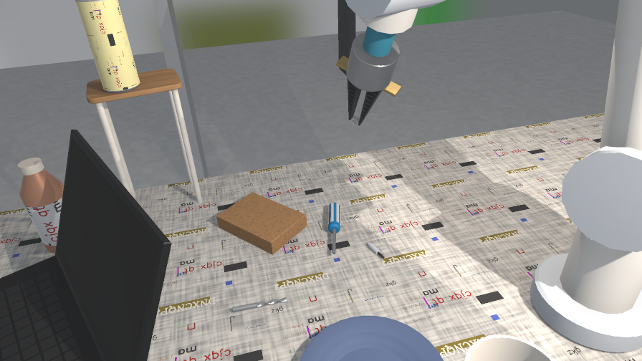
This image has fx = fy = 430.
Q1. Estimate the true distance between the screwdriver near (334, 222) and the box near (262, 222). Roughly is fine.
A1. 116 mm

Q2. If you measured from the camera, would the bottle near (41, 200) or the point at (218, 358) be closer?
A2. The point at (218, 358) is the nearer one.

Q3. How far away does the screwdriver near (334, 222) sit from the point where this was shot? Roughly is fine.
A3. 694 mm.

Q4. The box near (262, 222) — depth? Roughly is fine.
A4. Looks like 693 mm.

Q5. For my depth test, please say which of the point at (583, 317) and the point at (56, 228) is the farther object.
A5. Looks like the point at (56, 228).

Q6. The point at (524, 292) is how far from the camera? Roughly is fine.
A6. The camera is 580 mm from the point at (524, 292).

Q7. What distance separates the bottle near (41, 200) from the point at (218, 358)? Roughly is fine.
A7. Looks like 366 mm.

Q8. quick q: the point at (4, 289) under 1000 mm from the cam? (yes/no)
A8. Yes.

